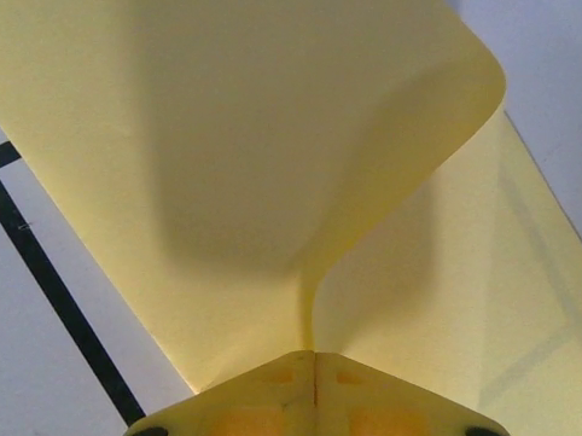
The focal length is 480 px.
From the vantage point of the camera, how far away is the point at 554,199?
4.74 inches

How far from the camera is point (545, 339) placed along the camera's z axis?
0.391 ft

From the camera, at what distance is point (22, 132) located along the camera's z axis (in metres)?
0.092

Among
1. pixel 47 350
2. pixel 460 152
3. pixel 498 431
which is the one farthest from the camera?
pixel 460 152

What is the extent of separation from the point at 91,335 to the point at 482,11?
0.117 m

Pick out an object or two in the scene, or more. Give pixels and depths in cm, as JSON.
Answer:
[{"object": "sheet", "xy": [221, 128], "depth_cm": 10.1}]

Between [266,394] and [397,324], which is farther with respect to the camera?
[397,324]

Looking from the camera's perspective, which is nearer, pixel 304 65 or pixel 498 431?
pixel 498 431

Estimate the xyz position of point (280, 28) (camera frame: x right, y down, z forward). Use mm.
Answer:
(-2, -42, 104)

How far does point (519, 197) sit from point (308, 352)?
0.068m

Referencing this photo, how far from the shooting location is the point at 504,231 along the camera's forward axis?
117 millimetres

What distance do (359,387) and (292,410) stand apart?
0.041 feet

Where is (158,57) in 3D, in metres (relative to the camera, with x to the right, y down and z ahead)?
(-0.027, -0.033, 0.098)

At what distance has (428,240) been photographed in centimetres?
11.2

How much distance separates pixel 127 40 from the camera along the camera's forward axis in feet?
0.316

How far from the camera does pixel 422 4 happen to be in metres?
0.112

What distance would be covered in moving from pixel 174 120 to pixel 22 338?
51 mm

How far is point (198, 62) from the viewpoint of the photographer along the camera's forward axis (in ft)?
0.327
